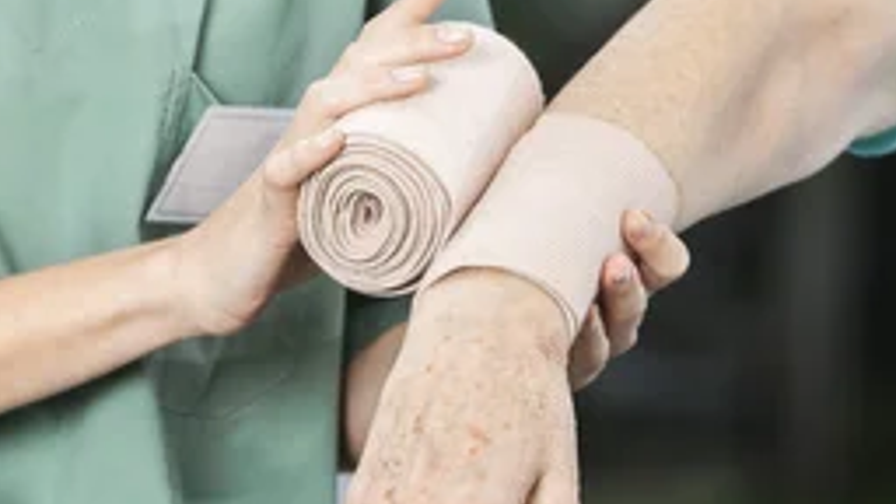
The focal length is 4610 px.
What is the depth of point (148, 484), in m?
1.768
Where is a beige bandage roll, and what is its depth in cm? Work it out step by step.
Position in the image: (418, 169)
Edge pixels: (327, 271), (519, 50)
Apparent size = sqrt((519 - 327)^2 + (271 - 50)^2) = 293 px
Real size: about 10.5 cm
Distance from the camera = focal length * real size / apparent size = 4610 * 10.5 / 293 = 165.2 cm
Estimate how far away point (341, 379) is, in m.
1.862
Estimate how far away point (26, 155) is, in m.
1.780
